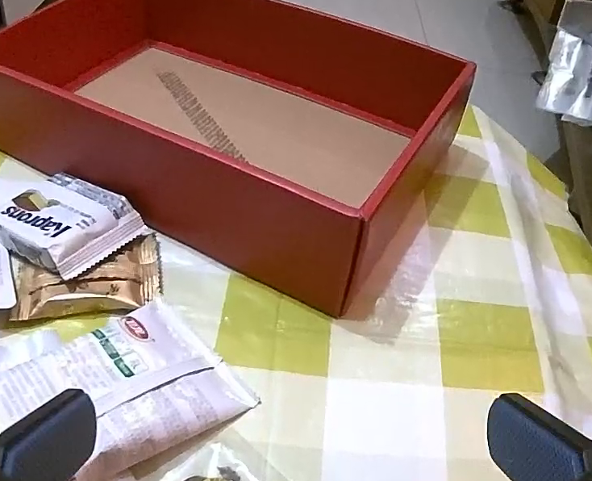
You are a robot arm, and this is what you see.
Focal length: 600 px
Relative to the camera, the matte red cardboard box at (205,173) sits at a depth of 27.5 cm.
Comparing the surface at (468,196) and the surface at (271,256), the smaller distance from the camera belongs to the surface at (271,256).
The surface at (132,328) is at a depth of 26.0 cm.
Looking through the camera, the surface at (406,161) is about 27.9 cm away.
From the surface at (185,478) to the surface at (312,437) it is 5.7 cm.
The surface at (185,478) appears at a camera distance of 23.1 cm.
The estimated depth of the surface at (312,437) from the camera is 25.0 cm.
